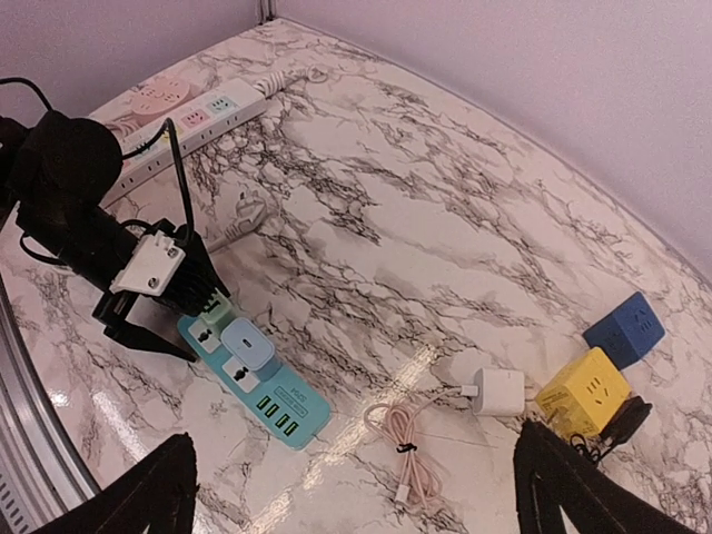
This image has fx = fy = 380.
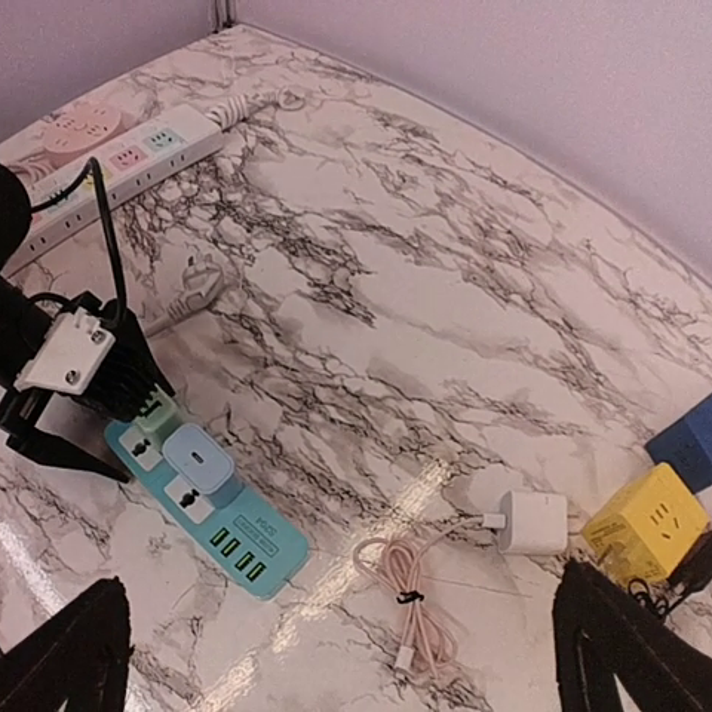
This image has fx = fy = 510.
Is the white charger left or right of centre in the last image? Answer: Right
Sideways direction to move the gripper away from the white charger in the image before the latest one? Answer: Left
